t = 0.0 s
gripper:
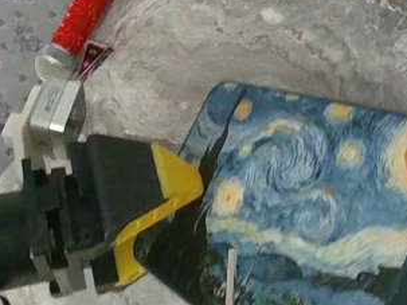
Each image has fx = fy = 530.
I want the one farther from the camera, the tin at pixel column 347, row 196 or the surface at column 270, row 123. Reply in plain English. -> That would be the surface at column 270, row 123.
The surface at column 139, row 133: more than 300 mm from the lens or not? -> yep
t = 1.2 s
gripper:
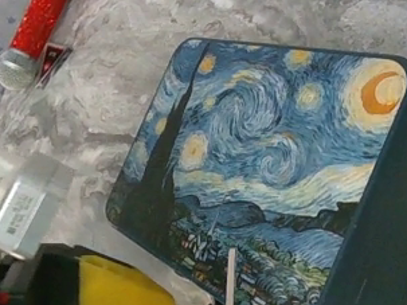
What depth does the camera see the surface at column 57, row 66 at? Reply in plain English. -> Approximately 655 mm.
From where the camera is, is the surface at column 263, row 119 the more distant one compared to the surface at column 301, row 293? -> yep
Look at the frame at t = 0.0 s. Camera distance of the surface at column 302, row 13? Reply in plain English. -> 429 mm, roughly.
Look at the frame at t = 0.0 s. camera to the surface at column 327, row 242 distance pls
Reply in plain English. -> About 213 mm.
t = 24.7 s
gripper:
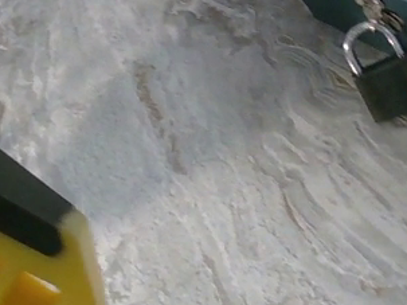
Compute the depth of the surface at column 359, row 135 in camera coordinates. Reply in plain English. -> I'd say 279 mm.
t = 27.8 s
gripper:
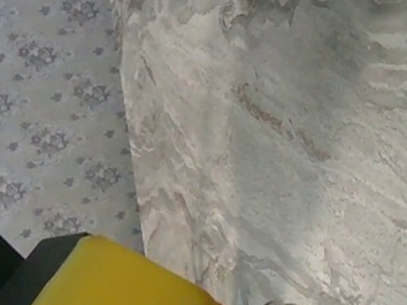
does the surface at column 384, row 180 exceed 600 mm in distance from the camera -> nope
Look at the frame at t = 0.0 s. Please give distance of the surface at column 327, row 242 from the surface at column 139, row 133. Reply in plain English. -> Best guess: 339 mm.
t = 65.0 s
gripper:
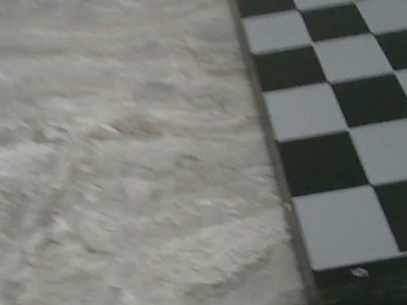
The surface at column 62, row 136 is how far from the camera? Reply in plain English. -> Its depth is about 364 mm.
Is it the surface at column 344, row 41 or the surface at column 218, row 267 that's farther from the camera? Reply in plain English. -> Probably the surface at column 344, row 41.
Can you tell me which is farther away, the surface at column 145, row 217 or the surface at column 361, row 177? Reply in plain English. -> It's the surface at column 145, row 217.
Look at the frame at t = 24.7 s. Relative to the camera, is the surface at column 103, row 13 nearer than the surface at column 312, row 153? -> nope
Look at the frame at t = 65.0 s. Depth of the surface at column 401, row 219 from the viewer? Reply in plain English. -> It's about 239 mm away.
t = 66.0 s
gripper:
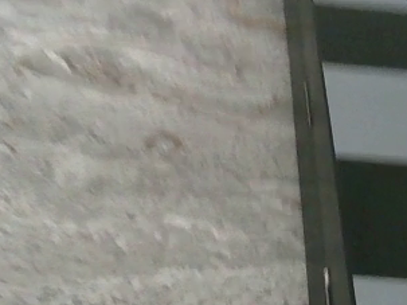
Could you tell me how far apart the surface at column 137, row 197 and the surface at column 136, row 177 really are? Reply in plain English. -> approx 9 mm
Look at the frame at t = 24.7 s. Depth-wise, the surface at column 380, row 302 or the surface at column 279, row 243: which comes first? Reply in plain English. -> The surface at column 380, row 302 is closer.
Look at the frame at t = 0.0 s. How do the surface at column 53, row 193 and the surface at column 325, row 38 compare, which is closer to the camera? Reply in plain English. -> The surface at column 53, row 193 is nearer the lens.
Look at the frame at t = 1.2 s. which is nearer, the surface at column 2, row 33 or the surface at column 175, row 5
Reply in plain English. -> The surface at column 175, row 5 is closer to the camera.
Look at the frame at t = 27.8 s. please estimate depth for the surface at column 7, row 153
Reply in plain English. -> It's roughly 679 mm from the lens.
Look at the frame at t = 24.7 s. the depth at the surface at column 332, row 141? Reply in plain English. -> That's 287 mm.
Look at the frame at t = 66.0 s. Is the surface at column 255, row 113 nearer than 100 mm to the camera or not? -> nope
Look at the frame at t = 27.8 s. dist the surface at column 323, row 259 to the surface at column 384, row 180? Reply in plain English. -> My estimate is 84 mm.
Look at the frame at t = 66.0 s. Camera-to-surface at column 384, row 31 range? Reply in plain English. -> Its depth is about 189 mm.
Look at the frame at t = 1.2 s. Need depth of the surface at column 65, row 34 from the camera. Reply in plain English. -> 679 mm from the camera.
